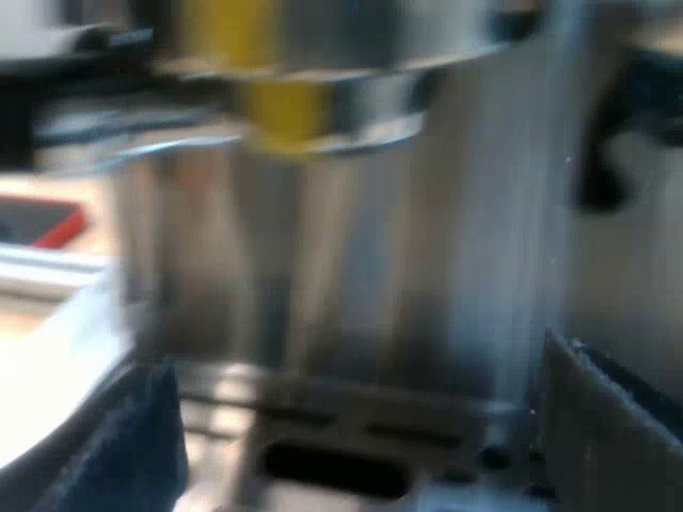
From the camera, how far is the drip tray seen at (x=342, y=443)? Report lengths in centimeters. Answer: Approximately 24.3 cm.
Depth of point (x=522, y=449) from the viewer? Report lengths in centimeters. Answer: About 23.9 cm from the camera.
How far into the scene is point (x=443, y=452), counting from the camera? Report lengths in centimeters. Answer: The depth is 23.8 cm.
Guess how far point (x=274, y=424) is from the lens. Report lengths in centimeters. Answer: Somewhere near 25.1 cm.
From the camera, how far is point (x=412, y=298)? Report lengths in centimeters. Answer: 24.3 cm.
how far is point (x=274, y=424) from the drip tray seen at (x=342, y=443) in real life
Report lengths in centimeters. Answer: Somewhere around 2.8 cm.
